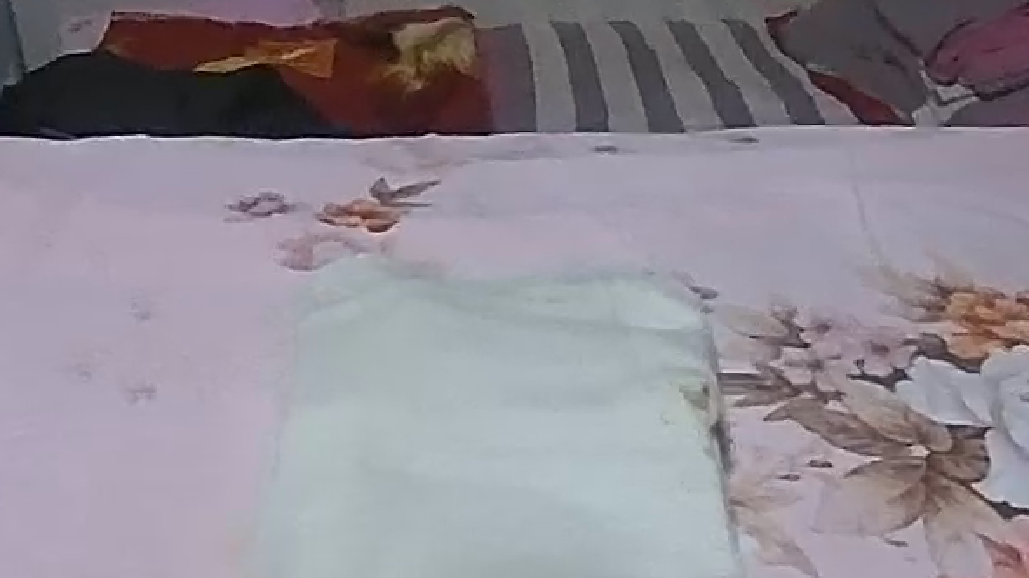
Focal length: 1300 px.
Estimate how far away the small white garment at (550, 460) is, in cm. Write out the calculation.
Physical size: about 18.2 cm
Endpoints: (270, 464), (723, 458)
Size in the image = sqrt((723 - 270)^2 + (464 - 458)^2) = 453 px
Distance from the camera = focal length * physical size / size in the image = 1300 * 18.2 / 453 = 52.2 cm
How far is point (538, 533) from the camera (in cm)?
47.3
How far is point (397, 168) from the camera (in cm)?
85.5
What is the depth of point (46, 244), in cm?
74.6
